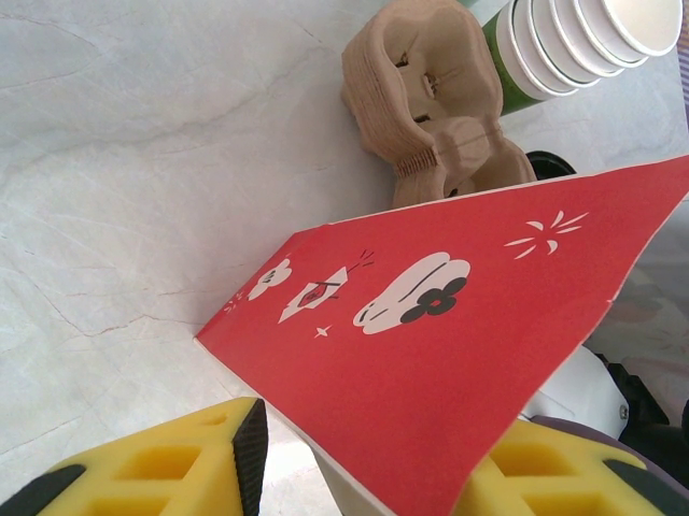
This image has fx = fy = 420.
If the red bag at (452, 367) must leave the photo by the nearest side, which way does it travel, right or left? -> right
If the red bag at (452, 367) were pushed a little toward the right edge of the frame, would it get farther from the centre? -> yes
